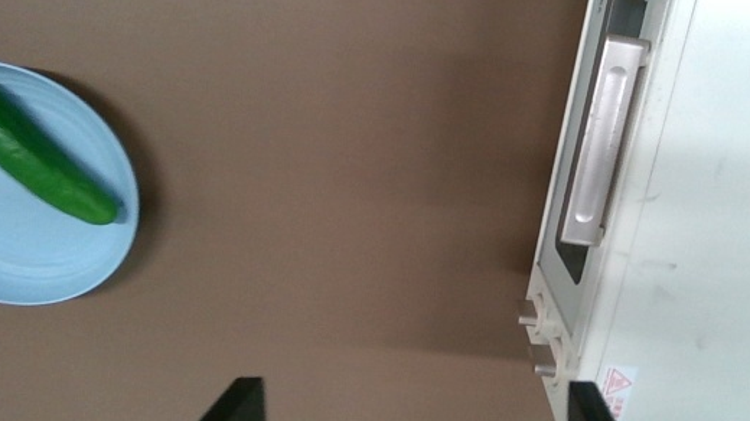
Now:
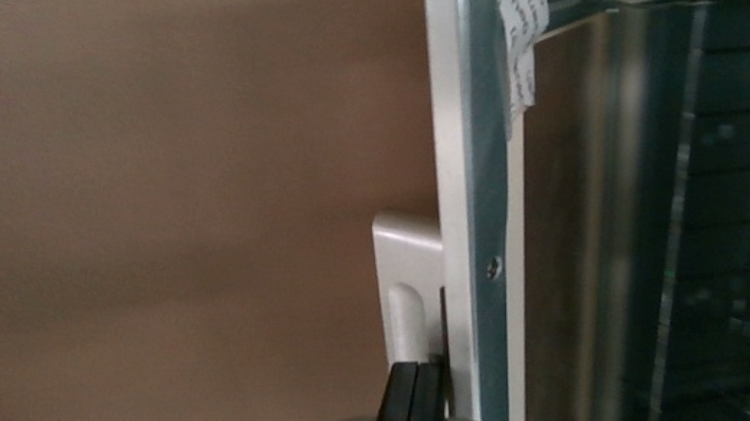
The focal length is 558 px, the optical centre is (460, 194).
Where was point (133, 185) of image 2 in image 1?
[322, 25]
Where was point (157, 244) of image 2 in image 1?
[323, 64]
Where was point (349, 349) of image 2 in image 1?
[408, 163]
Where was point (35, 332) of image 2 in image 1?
[240, 98]
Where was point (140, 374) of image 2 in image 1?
[285, 143]
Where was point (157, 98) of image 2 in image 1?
out of view
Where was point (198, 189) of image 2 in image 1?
[355, 37]
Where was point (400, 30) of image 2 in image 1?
out of view
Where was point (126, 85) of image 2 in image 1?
out of view
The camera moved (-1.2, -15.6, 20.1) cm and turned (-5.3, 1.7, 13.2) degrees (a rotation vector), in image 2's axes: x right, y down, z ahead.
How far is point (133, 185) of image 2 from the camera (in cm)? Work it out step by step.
In image 1: (322, 25)
Lens distortion: small
Corrected for the turn = (322, 25) rotated by (5.3, -1.7, -13.2) degrees = (257, 5)
Disparity in y = 5 - 185 = -180 px
Pixels from centre = 5 - 194 = -189 px
Depth = (focal length * move down - pixels from centre * move ahead) / disparity = (558 * (-15.6) - (-189) * 20.1) / (-180) = (-8704.8 - (-3798.9)) / (-180) = -4905.9 / (-180) = 27.3 cm
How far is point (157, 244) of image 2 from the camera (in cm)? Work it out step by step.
In image 1: (323, 64)
Lens distortion: small
Corrected for the turn = (323, 64) rotated by (5.3, -1.7, -13.2) degrees = (269, 46)
Disparity in y = 46 - 244 = -198 px
Pixels from centre = 46 - 194 = -148 px
Depth = (focal length * move down - pixels from centre * move ahead) / disparity = (558 * (-15.6) - (-148) * 20.1) / (-198) = (-8704.8 - (-2974.8)) / (-198) = -5730 / (-198) = 28.9 cm
